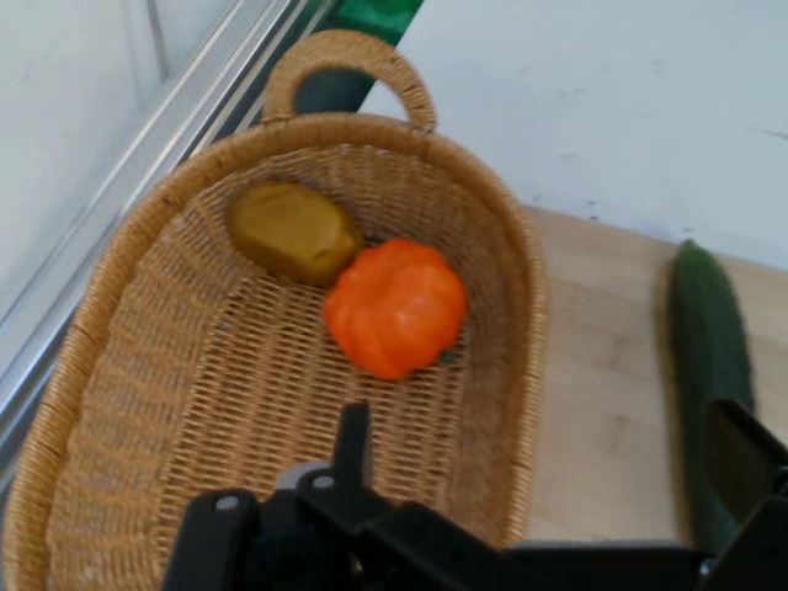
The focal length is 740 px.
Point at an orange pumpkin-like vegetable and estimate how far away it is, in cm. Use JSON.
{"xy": [395, 308], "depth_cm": 39.9}
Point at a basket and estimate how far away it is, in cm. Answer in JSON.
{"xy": [530, 308], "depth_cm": 38.5}
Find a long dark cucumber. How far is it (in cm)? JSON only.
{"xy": [712, 357], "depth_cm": 39.5}
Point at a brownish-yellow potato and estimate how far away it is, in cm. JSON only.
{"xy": [292, 230], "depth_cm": 43.9}
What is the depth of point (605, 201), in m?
0.506
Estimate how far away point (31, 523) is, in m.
0.384
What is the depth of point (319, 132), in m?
0.461
